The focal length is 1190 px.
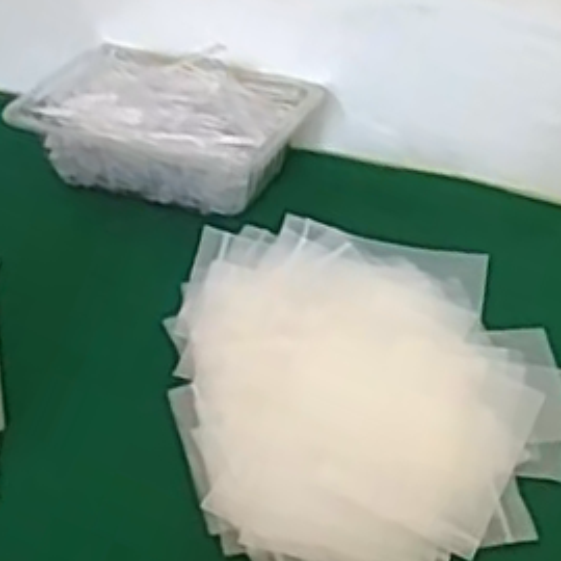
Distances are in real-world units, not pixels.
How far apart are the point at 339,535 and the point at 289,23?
0.40 m

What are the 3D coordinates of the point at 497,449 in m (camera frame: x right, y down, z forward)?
(0.106, 0.083, 0.576)

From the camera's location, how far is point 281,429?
1.881ft

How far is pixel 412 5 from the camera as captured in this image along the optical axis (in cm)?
75.5

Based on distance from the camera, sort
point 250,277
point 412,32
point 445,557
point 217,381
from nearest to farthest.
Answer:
point 445,557, point 217,381, point 250,277, point 412,32

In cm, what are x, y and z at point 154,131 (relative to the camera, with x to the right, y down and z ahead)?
(-7.7, -9.2, 75.4)

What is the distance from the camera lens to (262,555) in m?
0.52

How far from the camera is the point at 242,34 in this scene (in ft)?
2.71

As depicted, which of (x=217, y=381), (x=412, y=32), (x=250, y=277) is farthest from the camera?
(x=412, y=32)

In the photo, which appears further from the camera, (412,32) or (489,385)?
(412,32)

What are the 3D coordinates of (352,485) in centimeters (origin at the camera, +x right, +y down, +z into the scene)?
(3.3, 9.5, 55.0)

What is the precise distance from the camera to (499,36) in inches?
29.09

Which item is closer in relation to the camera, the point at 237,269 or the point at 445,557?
the point at 445,557

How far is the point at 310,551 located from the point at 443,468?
0.08 metres

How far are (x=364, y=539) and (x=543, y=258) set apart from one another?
254mm

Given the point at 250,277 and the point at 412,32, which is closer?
the point at 250,277

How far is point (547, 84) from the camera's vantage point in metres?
0.74

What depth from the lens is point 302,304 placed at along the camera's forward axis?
25.35 inches

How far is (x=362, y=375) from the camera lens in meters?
0.61

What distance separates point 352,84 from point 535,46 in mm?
126

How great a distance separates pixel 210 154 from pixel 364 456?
248 mm

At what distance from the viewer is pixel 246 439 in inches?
22.20

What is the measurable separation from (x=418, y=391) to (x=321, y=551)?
0.12m
